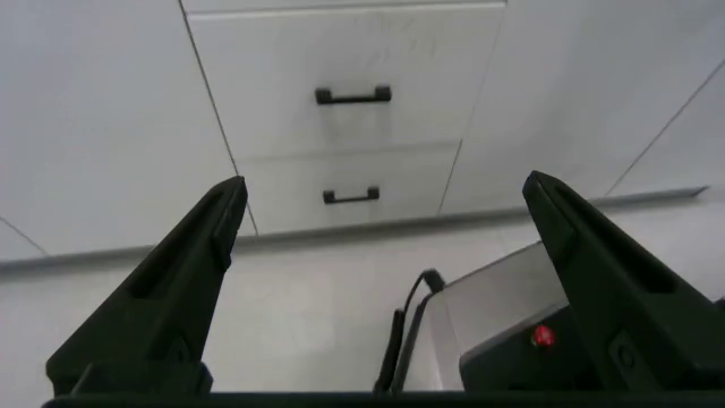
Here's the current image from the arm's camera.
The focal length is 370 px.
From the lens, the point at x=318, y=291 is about 74 centimetres away.
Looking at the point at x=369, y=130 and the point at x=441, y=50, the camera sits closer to the point at x=441, y=50.
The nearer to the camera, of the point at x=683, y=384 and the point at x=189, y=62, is the point at x=683, y=384.
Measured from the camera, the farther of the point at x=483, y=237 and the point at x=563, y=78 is the point at x=483, y=237.
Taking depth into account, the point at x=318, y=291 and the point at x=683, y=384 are 70 centimetres apart.
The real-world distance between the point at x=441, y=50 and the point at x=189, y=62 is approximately 31 centimetres.
